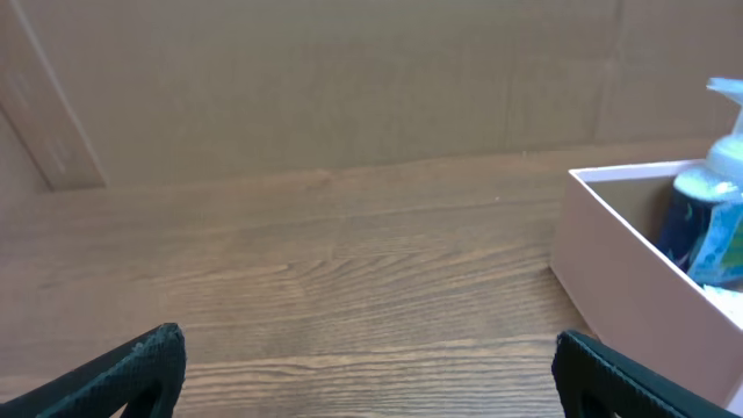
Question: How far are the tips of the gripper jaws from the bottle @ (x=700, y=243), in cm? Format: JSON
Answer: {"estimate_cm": 32.6}

